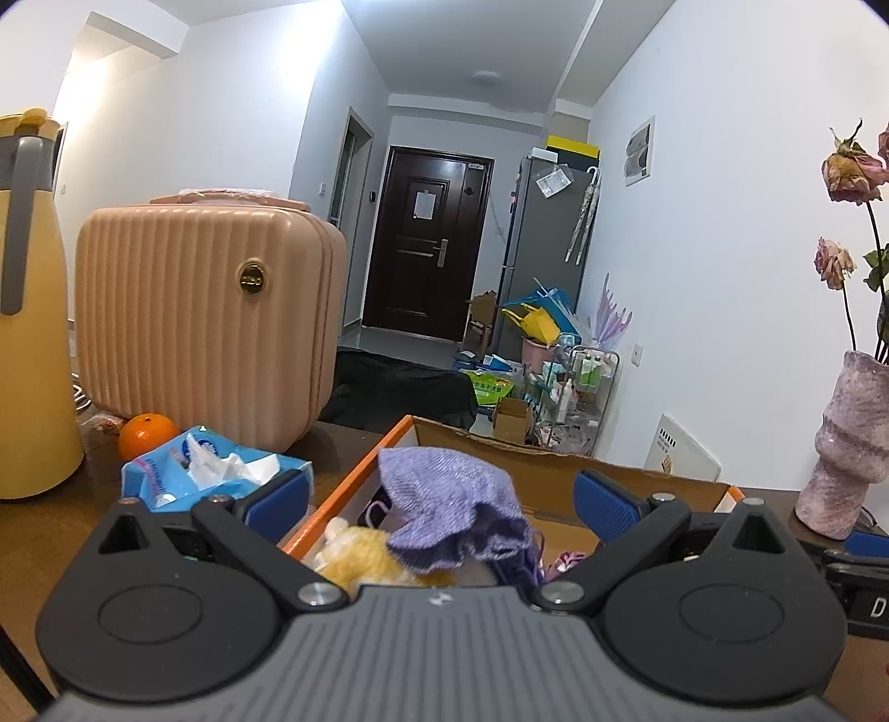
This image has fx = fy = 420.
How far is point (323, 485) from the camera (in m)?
0.356
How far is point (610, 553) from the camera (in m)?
0.070
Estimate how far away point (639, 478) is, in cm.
33.6
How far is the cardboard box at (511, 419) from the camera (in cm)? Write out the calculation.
Actual size ~ 19.7 cm
Opposite edges: (493, 415), (531, 425)
Apparent size = sqrt((531 - 493)**2 + (425 - 415)**2) = 39 px
Depth = focal length * actual size / apparent size = 420 * 19.7 / 39 = 212.2 cm
